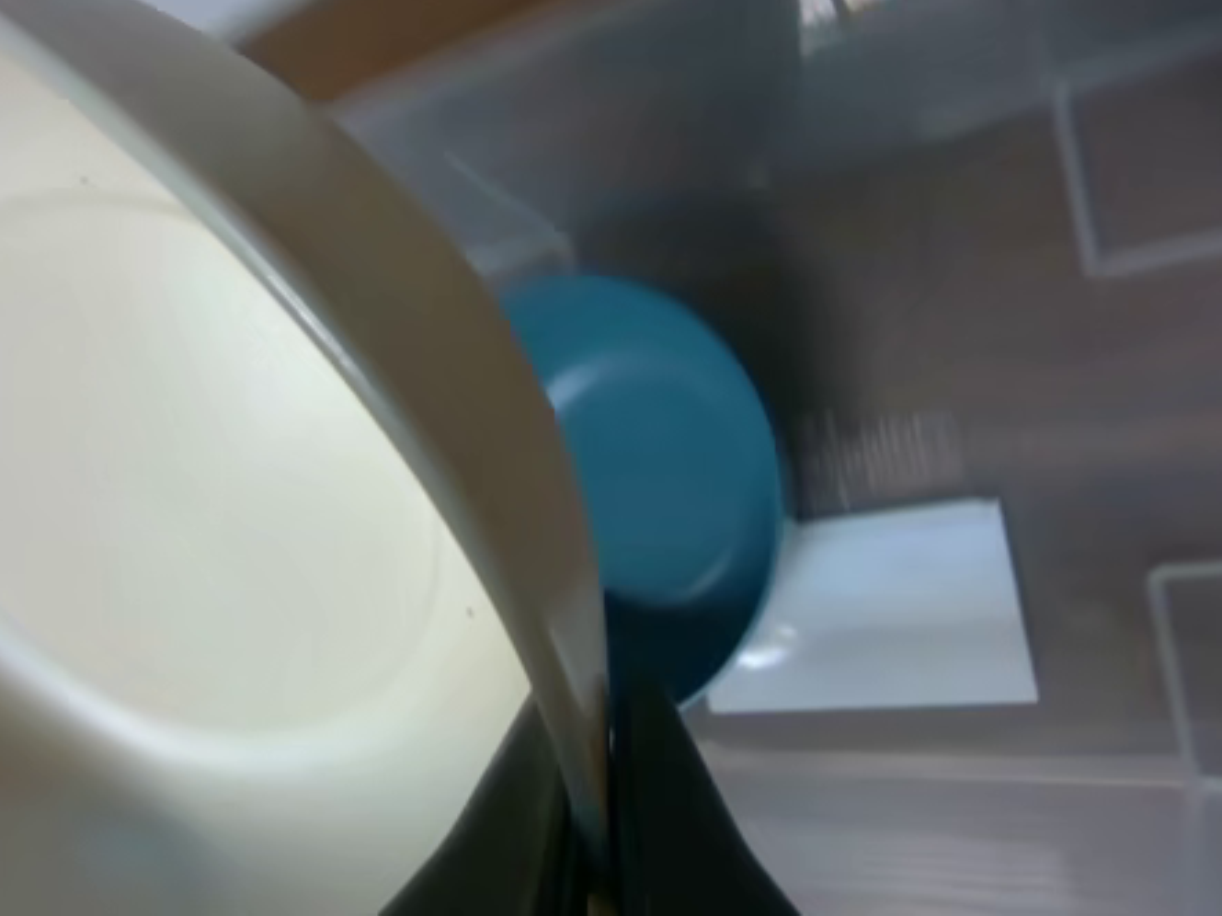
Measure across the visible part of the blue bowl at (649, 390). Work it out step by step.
Physical span ≈ 16.1 cm
Opposite edges: (611, 279), (725, 663)
Span in the image = sqrt((725 - 611)^2 + (663 - 279)^2) = 401 px
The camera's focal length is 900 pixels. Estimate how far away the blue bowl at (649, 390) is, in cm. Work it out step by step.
Depth = focal length * physical span / span in the image = 900 * 16.1 / 401 = 36.1 cm
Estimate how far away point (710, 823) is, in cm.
6.7
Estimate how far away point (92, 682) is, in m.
0.160
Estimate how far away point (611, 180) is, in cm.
34.5
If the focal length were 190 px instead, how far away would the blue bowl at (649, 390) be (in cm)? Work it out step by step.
Depth = focal length * physical span / span in the image = 190 * 16.1 / 401 = 7.6 cm
